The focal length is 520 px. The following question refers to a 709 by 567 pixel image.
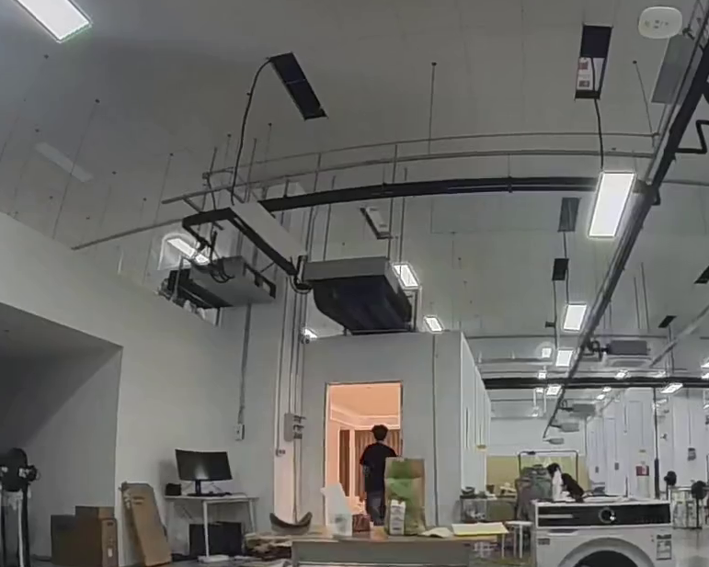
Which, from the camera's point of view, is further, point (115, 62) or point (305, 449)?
point (305, 449)

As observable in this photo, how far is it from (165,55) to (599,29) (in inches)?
177.15

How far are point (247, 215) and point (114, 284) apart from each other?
175.1 cm

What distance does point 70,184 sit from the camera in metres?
7.776

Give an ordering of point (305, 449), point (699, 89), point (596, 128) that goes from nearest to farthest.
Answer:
1. point (699, 89)
2. point (596, 128)
3. point (305, 449)

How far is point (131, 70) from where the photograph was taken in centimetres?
571.7

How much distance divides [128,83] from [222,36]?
1.436 m

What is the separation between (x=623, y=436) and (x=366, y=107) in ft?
19.713

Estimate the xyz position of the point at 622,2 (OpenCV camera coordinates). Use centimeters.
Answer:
(226.7, -293.2, 427.9)

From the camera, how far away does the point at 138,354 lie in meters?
5.695

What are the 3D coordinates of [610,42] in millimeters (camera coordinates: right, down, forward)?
(2392, -2706, 4784)

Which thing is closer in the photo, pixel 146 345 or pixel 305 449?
pixel 146 345

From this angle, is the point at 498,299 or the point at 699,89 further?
the point at 498,299

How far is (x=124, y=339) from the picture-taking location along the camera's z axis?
554.1 cm

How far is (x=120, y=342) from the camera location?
547.4 centimetres

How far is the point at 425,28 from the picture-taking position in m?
5.083

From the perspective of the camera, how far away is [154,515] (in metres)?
5.140

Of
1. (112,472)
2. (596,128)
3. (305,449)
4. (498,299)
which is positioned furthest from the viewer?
(498,299)

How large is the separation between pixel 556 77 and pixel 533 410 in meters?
5.100

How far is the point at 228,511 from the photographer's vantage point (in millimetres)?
6399

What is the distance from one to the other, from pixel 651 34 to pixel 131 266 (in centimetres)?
812.9

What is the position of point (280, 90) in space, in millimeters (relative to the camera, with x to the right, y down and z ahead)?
(-960, -2328, 6148)

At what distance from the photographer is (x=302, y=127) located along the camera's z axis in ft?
22.274
